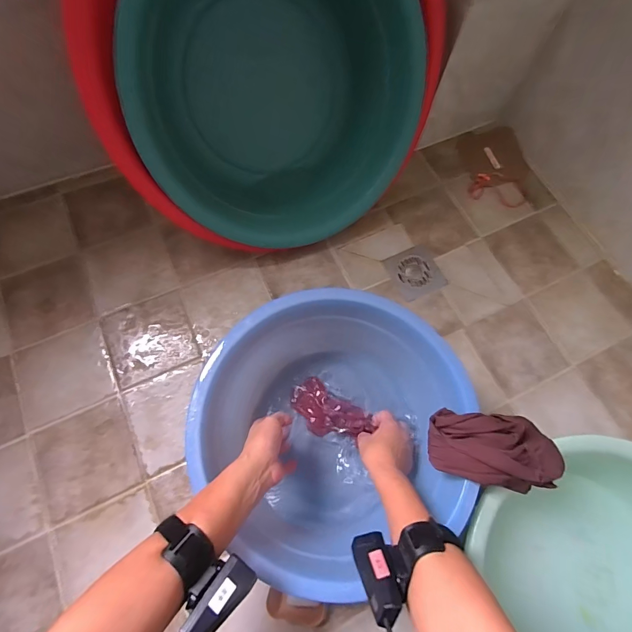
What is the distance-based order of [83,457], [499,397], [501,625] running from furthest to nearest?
1. [499,397]
2. [83,457]
3. [501,625]

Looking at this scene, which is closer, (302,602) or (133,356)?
(302,602)

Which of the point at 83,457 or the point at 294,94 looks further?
the point at 294,94

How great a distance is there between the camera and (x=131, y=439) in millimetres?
573

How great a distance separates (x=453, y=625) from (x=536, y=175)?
828 mm

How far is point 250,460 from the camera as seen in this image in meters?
0.404

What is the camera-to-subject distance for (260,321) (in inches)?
18.83

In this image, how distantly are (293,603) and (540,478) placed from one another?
1.229 ft

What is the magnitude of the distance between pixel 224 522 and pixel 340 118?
0.706 meters

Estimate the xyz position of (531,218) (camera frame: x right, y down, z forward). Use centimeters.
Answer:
(45.9, -20.8, 74.5)

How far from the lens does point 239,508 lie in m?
0.374

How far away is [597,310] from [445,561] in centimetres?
61.4

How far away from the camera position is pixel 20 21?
527 millimetres

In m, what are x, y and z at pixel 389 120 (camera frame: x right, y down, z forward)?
(0.133, -0.355, 0.634)

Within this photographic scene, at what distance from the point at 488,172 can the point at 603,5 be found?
11.57 inches

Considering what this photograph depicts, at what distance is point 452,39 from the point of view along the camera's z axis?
57.8 cm

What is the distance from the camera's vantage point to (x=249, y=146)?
0.690 m

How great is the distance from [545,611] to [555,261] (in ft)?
1.978

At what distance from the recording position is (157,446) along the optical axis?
56.7cm

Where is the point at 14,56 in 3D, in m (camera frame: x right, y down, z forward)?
(-0.491, -0.423, 0.570)

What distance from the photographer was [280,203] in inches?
29.47

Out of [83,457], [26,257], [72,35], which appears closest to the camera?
[72,35]

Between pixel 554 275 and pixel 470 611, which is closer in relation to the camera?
pixel 470 611
